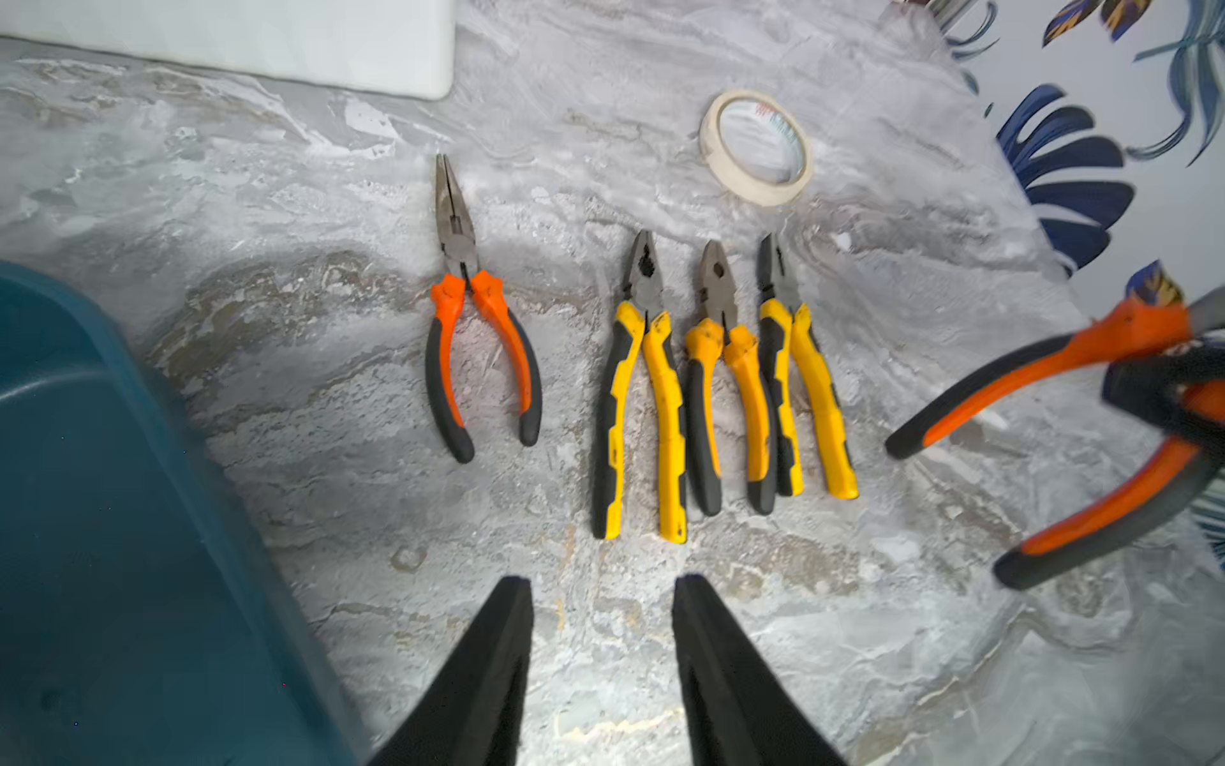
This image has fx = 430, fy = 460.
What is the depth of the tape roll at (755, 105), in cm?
32.6
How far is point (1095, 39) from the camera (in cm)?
46.0
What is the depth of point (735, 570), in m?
0.240
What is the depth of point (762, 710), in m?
0.063
